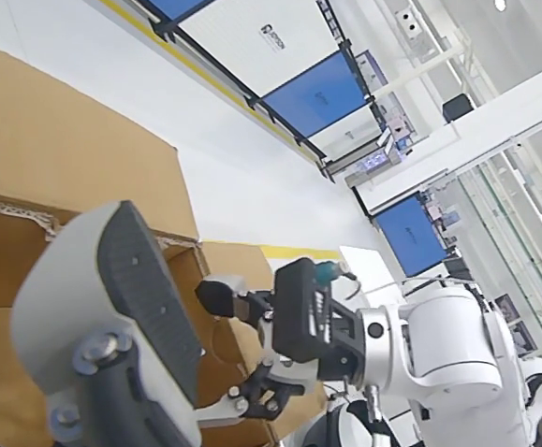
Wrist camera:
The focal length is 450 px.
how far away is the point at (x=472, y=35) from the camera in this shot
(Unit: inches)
The camera is 266.4 inches from the point at (x=472, y=35).

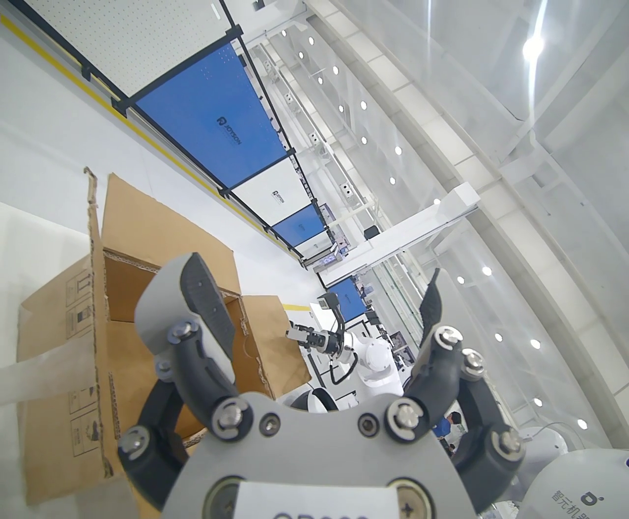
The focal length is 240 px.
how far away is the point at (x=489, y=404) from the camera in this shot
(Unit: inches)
The camera is 2.9 inches from the point at (x=489, y=404).

